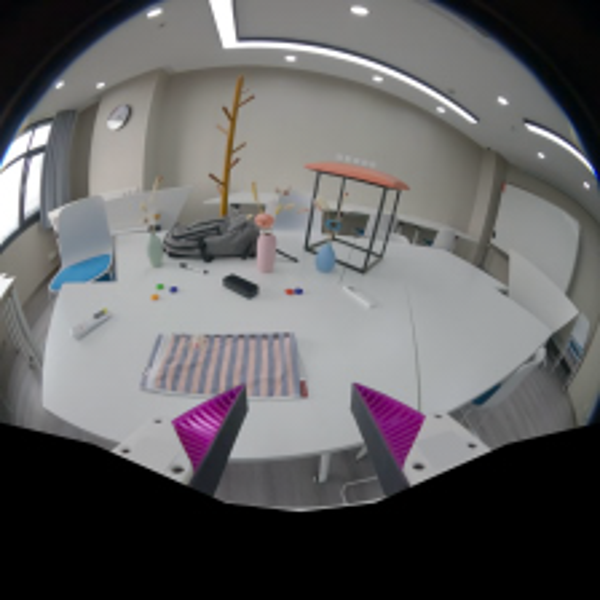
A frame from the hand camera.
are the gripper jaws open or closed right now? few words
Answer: Open, wide apart
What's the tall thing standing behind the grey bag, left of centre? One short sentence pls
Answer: It's a wooden coat stand with short pegs.
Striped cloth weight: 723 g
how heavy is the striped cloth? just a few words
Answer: 723 g
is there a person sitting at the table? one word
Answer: No
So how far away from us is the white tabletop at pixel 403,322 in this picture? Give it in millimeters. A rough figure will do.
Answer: 754 mm.
